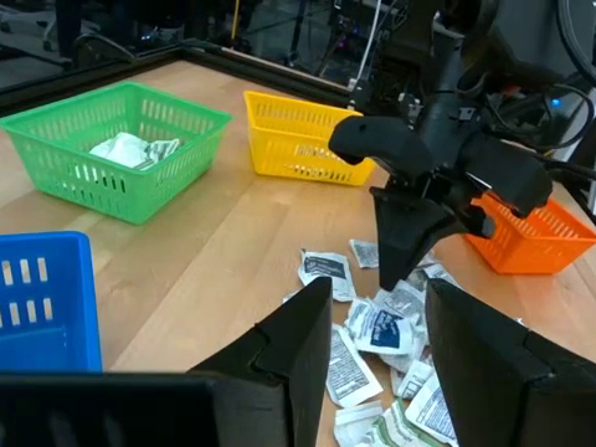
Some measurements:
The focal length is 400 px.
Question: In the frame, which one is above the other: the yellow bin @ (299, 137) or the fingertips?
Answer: the yellow bin @ (299, 137)

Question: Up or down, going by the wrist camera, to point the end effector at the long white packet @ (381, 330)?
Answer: down

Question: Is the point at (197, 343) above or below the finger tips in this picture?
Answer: below

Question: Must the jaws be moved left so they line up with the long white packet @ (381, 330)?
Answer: no

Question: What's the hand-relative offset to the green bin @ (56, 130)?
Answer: 9.3 inches left / 0.8 inches up / 9.0 inches forward

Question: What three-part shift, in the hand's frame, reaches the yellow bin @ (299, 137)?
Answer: 1.9 inches left / 0.2 inches up / 12.2 inches forward

